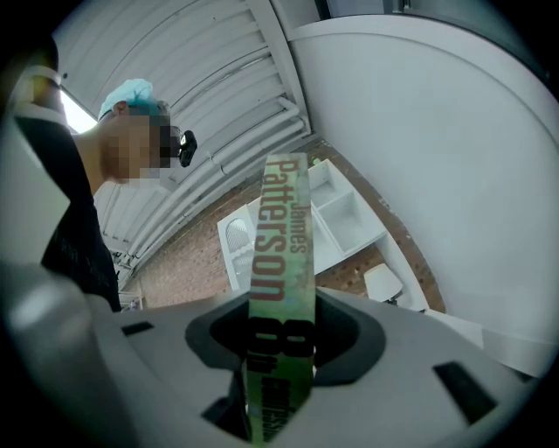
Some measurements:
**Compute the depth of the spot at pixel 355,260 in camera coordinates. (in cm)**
88.2 cm.

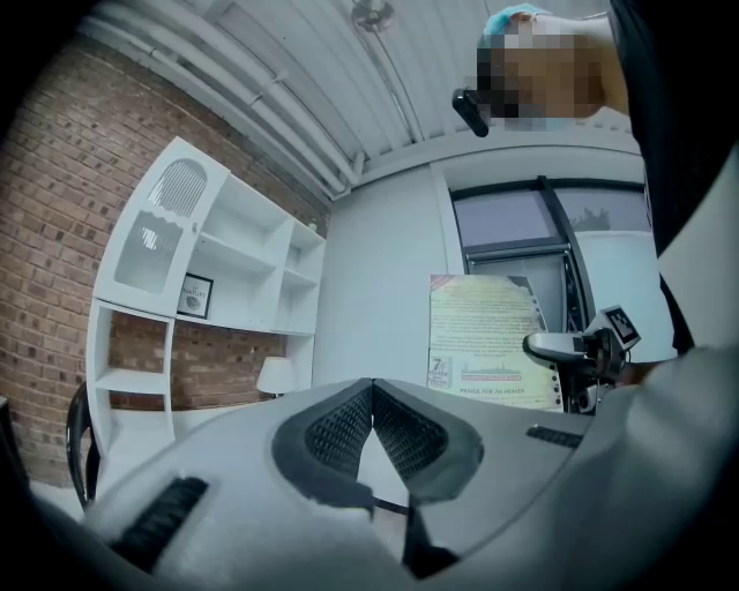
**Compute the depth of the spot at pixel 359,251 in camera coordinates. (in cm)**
141.3 cm.

